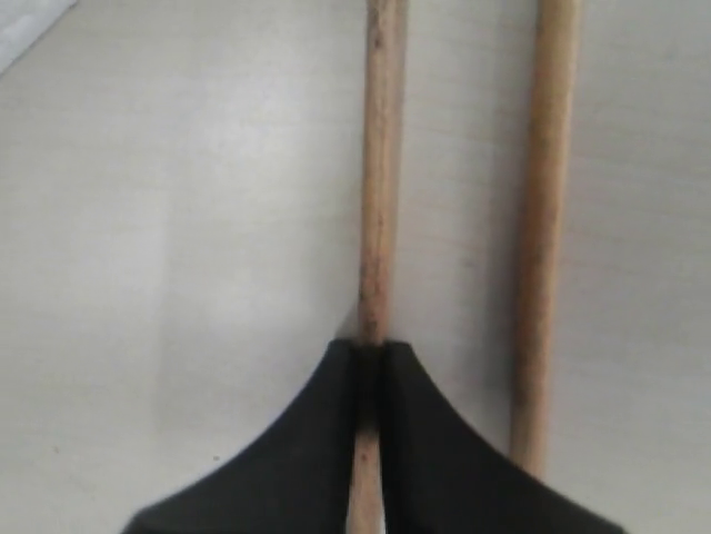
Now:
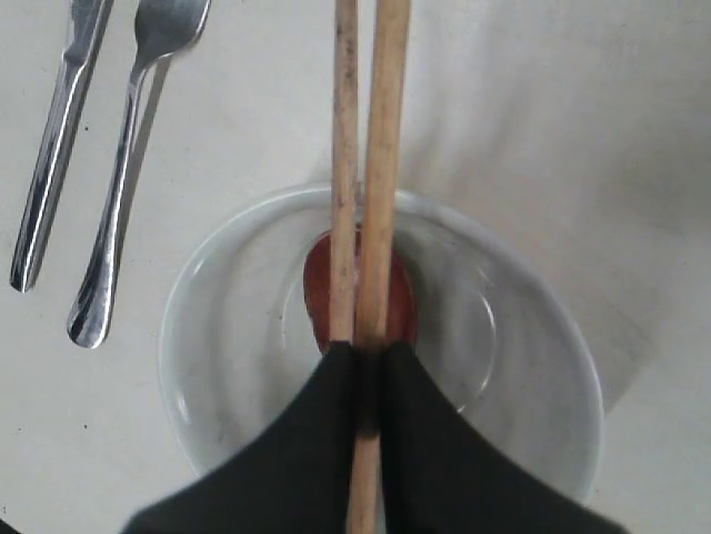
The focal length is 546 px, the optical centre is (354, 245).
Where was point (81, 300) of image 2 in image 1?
out of view
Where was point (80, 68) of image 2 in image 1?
out of view
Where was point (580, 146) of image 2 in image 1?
out of view
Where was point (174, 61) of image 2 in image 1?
out of view
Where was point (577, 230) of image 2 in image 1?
out of view
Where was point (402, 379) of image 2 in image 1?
on the gripper
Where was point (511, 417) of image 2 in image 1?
out of view
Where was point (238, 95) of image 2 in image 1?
out of view
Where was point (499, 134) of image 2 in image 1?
out of view
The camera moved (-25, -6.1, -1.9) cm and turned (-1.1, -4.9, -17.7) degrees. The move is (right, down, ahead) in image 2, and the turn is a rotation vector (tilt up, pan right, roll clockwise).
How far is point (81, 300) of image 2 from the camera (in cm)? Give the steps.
Same point in image 1: out of view, so can't triangulate
Estimated depth ≈ 24.8 cm
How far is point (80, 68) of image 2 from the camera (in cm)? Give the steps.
Same point in image 1: out of view, so can't triangulate
Estimated depth ≈ 21.4 cm
